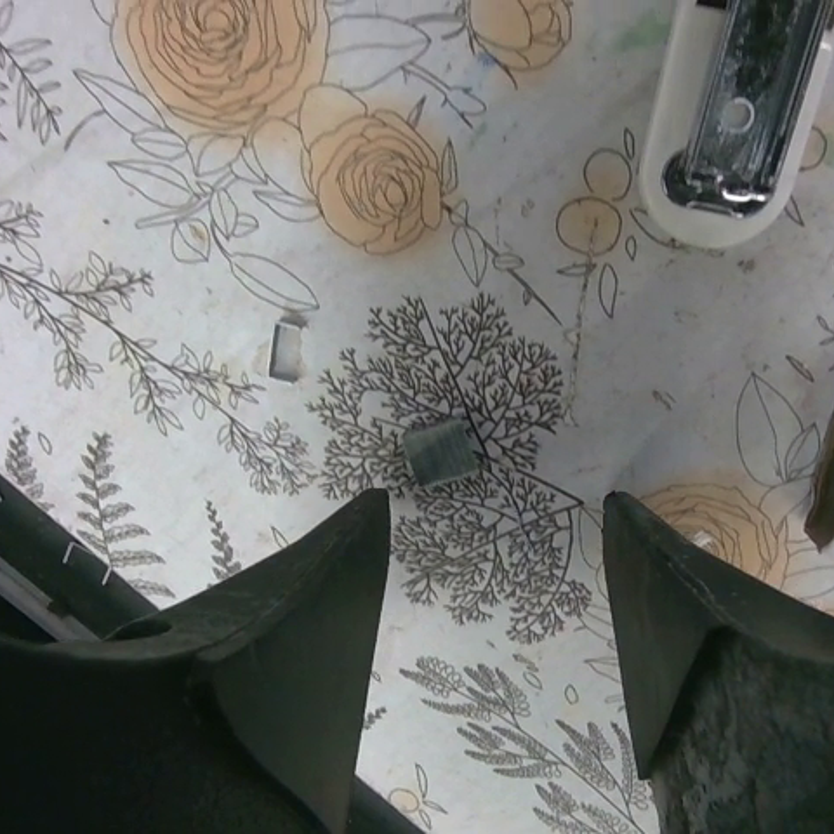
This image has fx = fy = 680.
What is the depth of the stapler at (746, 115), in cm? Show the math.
Physical size ≈ 2.7 cm
Opposite edges: (658, 90), (808, 133)
Apparent size = √((808 - 658)² + (133 - 90)²) = 156 px
Depth = focal length × physical size / apparent size = 680 × 2.7 / 156 = 11.8 cm
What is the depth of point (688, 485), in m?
0.149
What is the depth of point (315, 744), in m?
0.092
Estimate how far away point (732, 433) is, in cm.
14.5
